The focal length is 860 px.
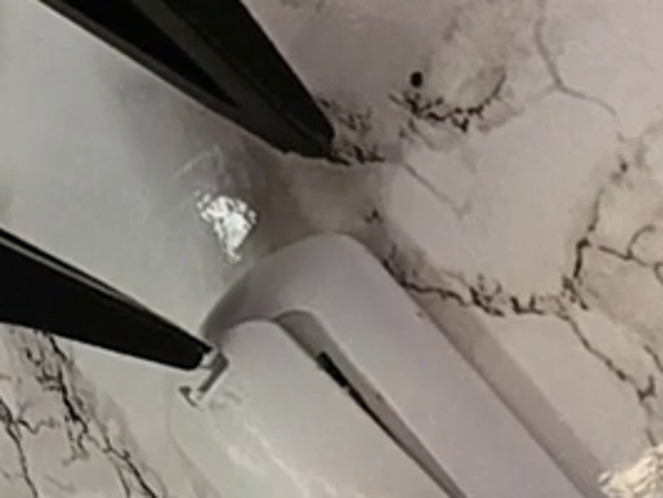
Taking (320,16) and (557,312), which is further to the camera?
(320,16)

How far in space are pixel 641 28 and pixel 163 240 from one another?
103 mm

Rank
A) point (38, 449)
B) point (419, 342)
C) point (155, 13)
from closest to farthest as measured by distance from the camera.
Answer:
point (155, 13) < point (419, 342) < point (38, 449)

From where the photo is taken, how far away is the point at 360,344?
0.13 metres

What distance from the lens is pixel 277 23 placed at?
0.17m

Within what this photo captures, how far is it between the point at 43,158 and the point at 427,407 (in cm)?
12.1

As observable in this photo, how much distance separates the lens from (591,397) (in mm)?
131

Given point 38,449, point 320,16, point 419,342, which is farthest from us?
point 38,449

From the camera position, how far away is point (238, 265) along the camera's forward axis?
16.8cm

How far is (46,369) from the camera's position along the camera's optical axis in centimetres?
18.9

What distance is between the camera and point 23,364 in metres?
0.19

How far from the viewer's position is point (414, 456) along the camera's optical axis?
0.399 ft

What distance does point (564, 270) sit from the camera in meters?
0.14

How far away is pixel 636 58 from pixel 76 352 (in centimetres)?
13.1

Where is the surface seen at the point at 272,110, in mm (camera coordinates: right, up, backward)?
(-9, 20, -125)

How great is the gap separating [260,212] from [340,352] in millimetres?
45

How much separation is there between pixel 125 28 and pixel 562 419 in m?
0.09

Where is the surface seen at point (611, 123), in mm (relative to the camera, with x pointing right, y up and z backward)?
(46, 20, -135)

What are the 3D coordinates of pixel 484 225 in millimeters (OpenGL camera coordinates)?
(26, 4, -144)

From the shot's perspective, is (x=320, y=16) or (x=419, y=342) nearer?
(x=419, y=342)

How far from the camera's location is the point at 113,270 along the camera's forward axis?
0.601ft

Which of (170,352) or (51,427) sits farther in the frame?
(51,427)
